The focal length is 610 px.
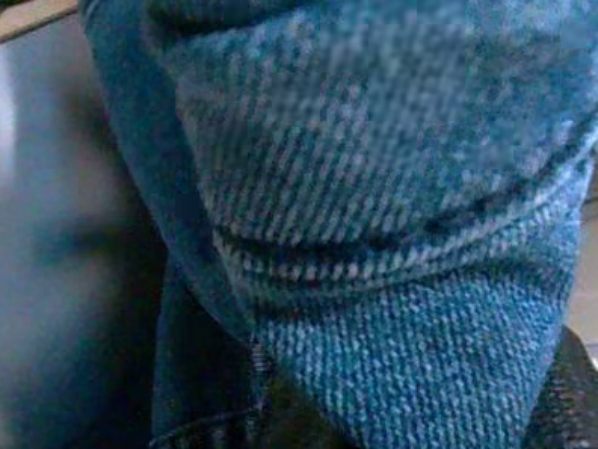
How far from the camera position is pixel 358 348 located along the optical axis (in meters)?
0.057

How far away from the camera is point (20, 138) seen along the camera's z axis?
0.200 metres

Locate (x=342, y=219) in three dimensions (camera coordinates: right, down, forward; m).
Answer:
(0.004, 0.000, 0.056)

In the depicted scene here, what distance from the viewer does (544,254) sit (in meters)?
0.056

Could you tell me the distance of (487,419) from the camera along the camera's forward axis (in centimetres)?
5.4

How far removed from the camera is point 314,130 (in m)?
0.054

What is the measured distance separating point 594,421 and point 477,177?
0.088ft

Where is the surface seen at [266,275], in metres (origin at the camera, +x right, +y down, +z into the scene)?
(-0.003, 0.005, 0.061)

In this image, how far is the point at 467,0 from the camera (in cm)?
4.8

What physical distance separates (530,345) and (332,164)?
24 millimetres

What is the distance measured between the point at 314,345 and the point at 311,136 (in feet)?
0.065

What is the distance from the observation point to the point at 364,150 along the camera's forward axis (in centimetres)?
5.3

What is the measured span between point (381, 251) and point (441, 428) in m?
0.017

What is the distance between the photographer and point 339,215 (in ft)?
0.183

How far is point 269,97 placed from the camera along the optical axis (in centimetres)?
5.4

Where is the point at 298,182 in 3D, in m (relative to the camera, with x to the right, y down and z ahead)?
(0.000, -0.004, 0.057)
